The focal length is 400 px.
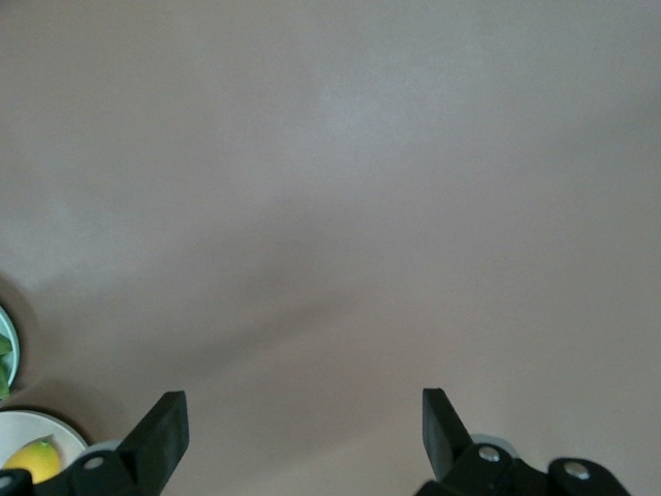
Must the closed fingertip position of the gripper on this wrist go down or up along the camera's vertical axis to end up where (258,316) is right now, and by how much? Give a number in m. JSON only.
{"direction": "down", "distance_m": 0.028}

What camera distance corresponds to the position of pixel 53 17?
445mm

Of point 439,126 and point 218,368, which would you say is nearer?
point 439,126

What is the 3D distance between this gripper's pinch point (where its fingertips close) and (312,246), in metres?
0.346

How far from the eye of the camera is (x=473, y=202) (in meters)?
0.495

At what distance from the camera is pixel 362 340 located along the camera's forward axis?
53.1 centimetres

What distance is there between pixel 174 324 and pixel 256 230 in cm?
16.9

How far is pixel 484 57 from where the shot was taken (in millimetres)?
459

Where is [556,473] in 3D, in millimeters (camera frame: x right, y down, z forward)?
(54, 54, 96)

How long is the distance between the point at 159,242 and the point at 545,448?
60.6 cm

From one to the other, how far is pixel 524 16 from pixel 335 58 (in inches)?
8.67

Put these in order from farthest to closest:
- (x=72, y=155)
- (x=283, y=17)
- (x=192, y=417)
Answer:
(x=192, y=417) → (x=72, y=155) → (x=283, y=17)

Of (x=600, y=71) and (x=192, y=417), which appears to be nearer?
(x=600, y=71)

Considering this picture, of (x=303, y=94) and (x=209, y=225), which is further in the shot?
(x=209, y=225)

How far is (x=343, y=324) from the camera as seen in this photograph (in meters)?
0.526

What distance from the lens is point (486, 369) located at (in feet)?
1.779

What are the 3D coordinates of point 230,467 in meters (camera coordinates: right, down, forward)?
(-0.146, 0.312, 0.567)

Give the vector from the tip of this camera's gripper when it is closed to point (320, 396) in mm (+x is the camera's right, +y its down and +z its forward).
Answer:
(-6, 141, 383)

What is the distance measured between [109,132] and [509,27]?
1.580 ft

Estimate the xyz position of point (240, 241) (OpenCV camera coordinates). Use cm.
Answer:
(-11.6, -1.0, 50.1)

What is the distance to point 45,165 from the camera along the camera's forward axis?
1.569ft

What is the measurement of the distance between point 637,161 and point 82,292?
718 mm

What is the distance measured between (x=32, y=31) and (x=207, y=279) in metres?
0.341

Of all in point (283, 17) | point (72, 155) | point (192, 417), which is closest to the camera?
point (283, 17)

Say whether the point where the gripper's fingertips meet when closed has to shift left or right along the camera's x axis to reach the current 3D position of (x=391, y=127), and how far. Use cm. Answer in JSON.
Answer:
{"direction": "right", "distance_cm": 8.1}

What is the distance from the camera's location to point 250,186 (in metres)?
0.487

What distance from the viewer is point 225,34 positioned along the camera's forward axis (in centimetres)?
45.1
